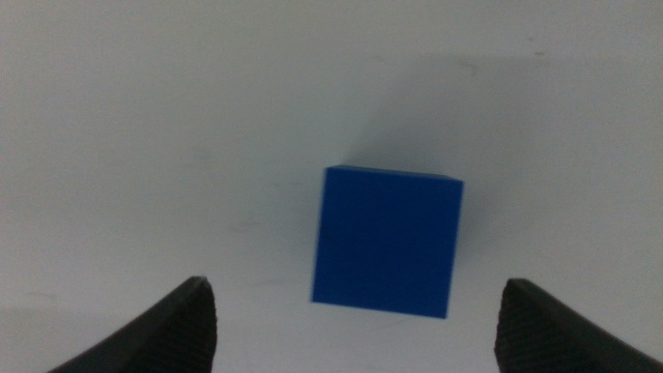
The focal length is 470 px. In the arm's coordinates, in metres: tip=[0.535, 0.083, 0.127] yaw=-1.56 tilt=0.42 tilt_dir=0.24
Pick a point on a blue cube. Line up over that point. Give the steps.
Blue cube: at (387, 240)
Where the gripper would land: (360, 288)
Offset right in the image ≈ 0.009 m
Offset up in the image ≈ 0.016 m
Image right, in the arm's axes = (cos(yaw), sin(yaw)) = (cos(-1.56), sin(-1.56)) = (0.011, -1.000)
Image up, in the arm's axes = (-sin(yaw), cos(yaw)) = (1.000, 0.011)
Move = offset right * image right + offset up * image up = 0.009 * (0.011, -1.000) + 0.016 * (1.000, 0.011) = (0.016, -0.009) m
Target = tip + move = (0.535, 0.083) + (0.016, -0.009) = (0.551, 0.074) m
Length of the move = sqrt(0.016^2 + (-0.009)^2) = 0.018 m
Lined up before the move (within 0.02 m)? 0.018 < 0.02, so yes
